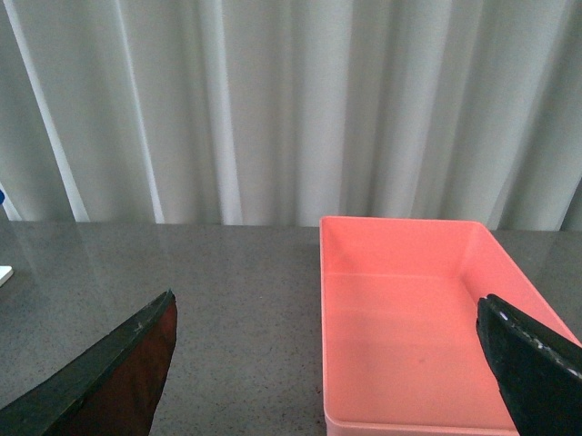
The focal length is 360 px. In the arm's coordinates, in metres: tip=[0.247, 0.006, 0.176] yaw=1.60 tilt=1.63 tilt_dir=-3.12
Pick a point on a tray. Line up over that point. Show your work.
Tray: pixel (406, 371)
Where the gripper would land: below the image
Gap right in the image ≈ 0.125 m
Gap up in the image ≈ 0.223 m
Image right, in the arm's axes = (cos(yaw), sin(yaw)) = (cos(1.60), sin(1.60)) = (-0.029, 1.000)
Image up, in the arm's axes = (-sin(yaw), cos(yaw)) = (-1.000, -0.029)
Move = gap right * image right + gap up * image up = 0.125 * (-0.029, 1.000) + 0.223 * (-1.000, -0.029) = (-0.227, 0.119) m
Target = tip + move = (0.247, 0.006) + (-0.227, 0.119) = (0.020, 0.125) m
Length of the move = sqrt((-0.227)^2 + 0.119^2) = 0.256 m
Lined up to begin with (within 0.02 m)? 0.256 >= 0.02, so no
